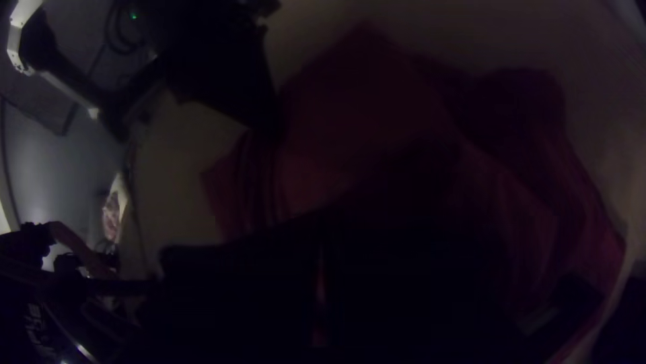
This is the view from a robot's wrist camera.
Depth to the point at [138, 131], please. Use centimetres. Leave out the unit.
38.4
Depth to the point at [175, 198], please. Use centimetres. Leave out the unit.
26.8
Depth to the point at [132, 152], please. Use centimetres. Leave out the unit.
41.5
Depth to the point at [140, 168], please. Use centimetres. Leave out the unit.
37.5
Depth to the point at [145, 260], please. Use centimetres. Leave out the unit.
29.6
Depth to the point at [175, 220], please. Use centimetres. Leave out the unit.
25.8
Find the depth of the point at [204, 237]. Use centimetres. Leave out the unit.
22.0
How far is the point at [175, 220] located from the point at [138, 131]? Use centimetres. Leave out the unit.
27.6
